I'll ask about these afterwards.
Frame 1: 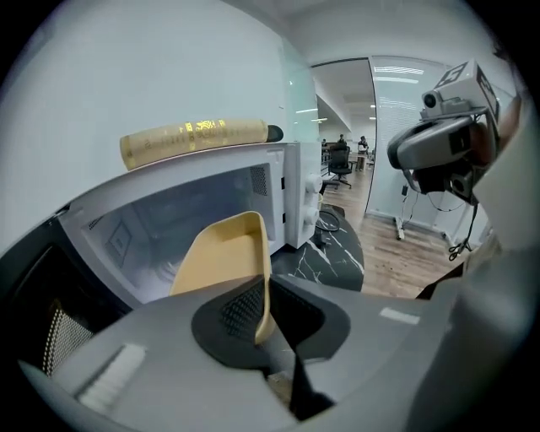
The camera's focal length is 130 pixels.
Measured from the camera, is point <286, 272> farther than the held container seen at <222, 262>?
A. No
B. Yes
B
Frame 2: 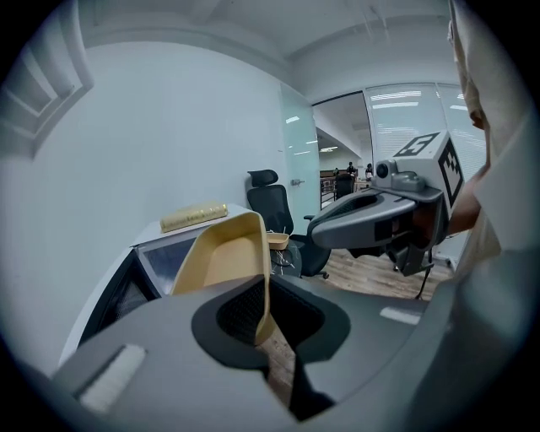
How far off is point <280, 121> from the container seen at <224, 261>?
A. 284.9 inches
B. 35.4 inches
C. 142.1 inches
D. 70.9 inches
D
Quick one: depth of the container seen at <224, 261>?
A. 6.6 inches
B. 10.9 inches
A
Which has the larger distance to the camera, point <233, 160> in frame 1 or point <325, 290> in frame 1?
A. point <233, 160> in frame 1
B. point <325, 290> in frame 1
A
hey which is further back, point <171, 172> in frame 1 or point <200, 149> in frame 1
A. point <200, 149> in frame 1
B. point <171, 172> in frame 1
A
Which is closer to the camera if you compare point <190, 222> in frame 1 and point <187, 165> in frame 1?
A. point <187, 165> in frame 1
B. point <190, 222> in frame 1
A
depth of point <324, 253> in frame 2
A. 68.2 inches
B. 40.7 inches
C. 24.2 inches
B
